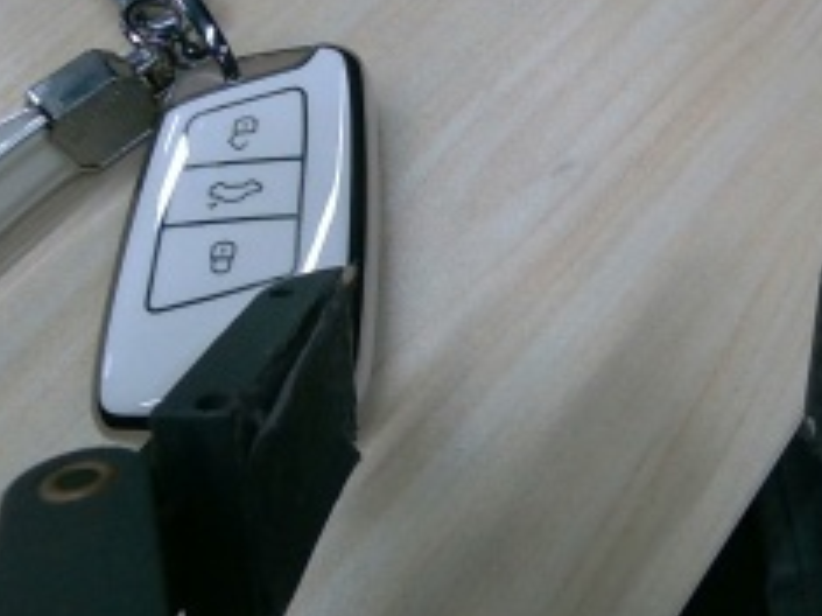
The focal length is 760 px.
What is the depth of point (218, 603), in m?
0.068
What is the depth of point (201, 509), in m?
0.065
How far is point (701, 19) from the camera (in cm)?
15.2
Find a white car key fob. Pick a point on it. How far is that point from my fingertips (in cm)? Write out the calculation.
Where the fingertips would meet: at (589, 313), depth ≈ 11.4 cm
White car key fob: at (236, 225), depth ≈ 11.7 cm
Forward = object depth - fingertip depth = 11.7 - 11.4 = 0.3 cm
Right of the fingertips ≈ -5.4 cm
Down from the fingertips ≈ -1.3 cm
Straight-line distance = √(forward² + right² + down²) = √(0.3² + (-5.4)² + (-1.3)²) = 5.6 cm
